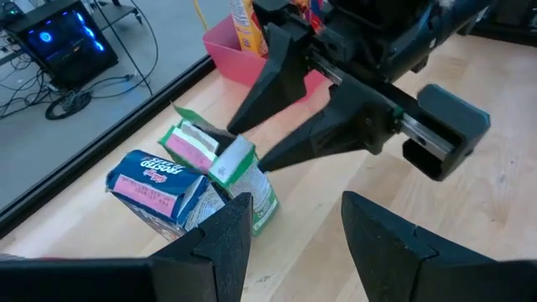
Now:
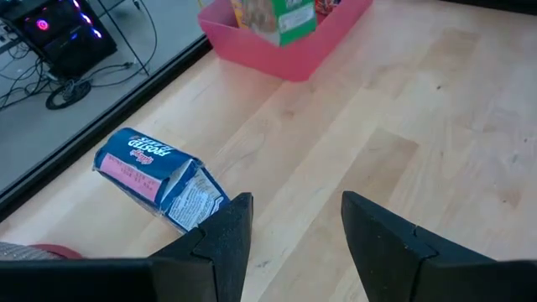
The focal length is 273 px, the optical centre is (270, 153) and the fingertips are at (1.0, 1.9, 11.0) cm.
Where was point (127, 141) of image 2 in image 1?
[139, 162]
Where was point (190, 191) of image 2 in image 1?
[201, 205]
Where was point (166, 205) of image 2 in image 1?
[182, 219]
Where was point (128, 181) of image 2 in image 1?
[143, 199]
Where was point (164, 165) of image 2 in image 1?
[178, 182]
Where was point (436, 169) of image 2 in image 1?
[429, 189]
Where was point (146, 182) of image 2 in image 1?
[161, 199]
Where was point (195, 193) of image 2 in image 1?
[205, 207]
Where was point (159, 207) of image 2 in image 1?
[176, 221]
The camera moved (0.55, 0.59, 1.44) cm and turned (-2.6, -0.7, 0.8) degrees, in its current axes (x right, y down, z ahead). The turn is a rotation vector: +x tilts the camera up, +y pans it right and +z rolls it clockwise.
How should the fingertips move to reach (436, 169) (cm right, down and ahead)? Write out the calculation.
In image 1: (429, 189)
Lens distortion: small
With the camera's turn undone = (429, 189) rotated by (2.6, 0.7, -0.8) degrees = (433, 174)
Disparity in y = 174 - 169 = 5 px, too small to triangulate
Depth: about 26.7 cm
Right of the camera: about 16.4 cm
Down from the camera: about 1.6 cm
Offset = (right, down, depth) - fingertips = (16.4, 1.6, 26.7) - (1.0, 1.9, 11.0) = (15.4, -0.3, 15.7) cm
Between the fingers? no
